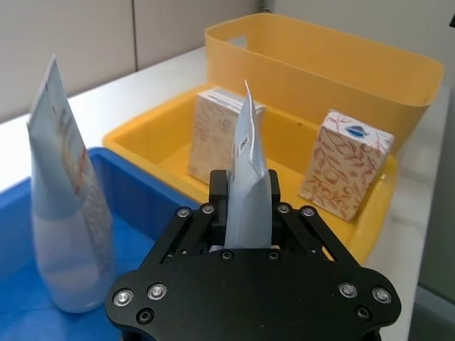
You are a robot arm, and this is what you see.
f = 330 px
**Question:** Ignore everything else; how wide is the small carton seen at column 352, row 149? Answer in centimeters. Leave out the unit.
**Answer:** 6.2

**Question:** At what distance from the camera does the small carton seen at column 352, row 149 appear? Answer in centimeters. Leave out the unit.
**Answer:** 30.3

